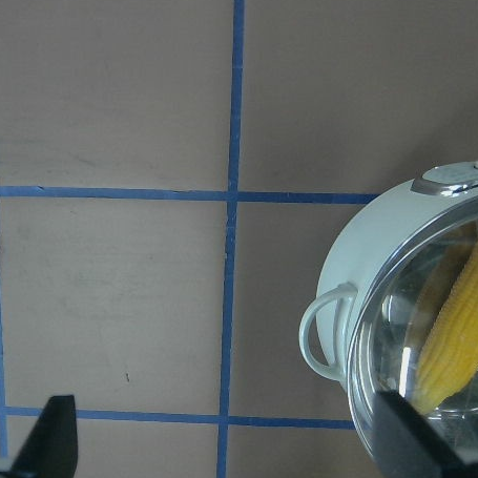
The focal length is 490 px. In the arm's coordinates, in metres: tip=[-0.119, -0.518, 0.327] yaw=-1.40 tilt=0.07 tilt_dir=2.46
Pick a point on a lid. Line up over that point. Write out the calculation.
Lid: at (433, 340)
Where the gripper would land: (213, 237)
Gap right in the image ≈ 0.186 m
Gap up in the image ≈ -0.079 m
Image right, in the arm's axes = (cos(yaw), sin(yaw)) = (cos(-1.40), sin(-1.40)) = (0.170, -0.985)
Image up, in the arm's axes = (-sin(yaw), cos(yaw)) = (0.985, 0.170)
Move = gap right · image right + gap up · image up = 0.186 · (0.170, -0.985) + (-0.079) · (0.985, 0.170) = (-0.046, -0.197) m
Target = tip + move = (-0.119, -0.518) + (-0.046, -0.197) = (-0.165, -0.715) m
Distance to move = √((-0.046)² + (-0.197)²) = 0.202 m
Lined up already (within 0.02 m)? 0.202 ≥ 0.02, so no
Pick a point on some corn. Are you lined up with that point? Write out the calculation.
Corn: at (477, 314)
Where the gripper would land: (213, 237)
Gap right in the image ≈ 0.210 m
Gap up in the image ≈ -0.048 m
Image right, in the arm's axes = (cos(yaw), sin(yaw)) = (cos(-1.40), sin(-1.40)) = (0.170, -0.985)
Image up, in the arm's axes = (-sin(yaw), cos(yaw)) = (0.985, 0.170)
Move = gap right · image right + gap up · image up = 0.210 · (0.170, -0.985) + (-0.048) · (0.985, 0.170) = (-0.012, -0.215) m
Target = tip + move = (-0.119, -0.518) + (-0.012, -0.215) = (-0.131, -0.733) m
Distance to move = √((-0.012)² + (-0.215)²) = 0.215 m
Lined up (within 0.02 m)? 0.215 ≥ 0.02, so no
